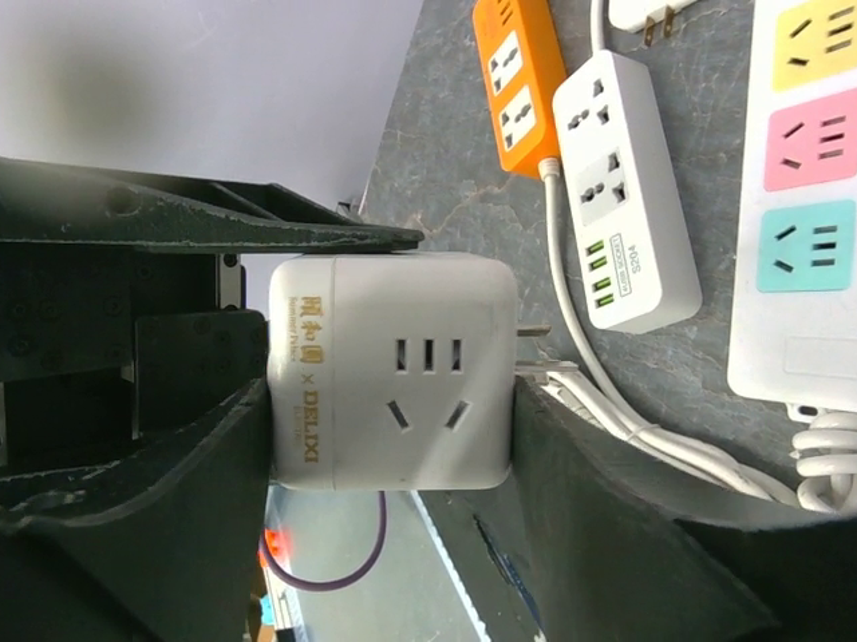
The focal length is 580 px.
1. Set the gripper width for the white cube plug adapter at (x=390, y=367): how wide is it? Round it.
about 6 cm
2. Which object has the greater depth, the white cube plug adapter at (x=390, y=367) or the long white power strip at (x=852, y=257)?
the long white power strip
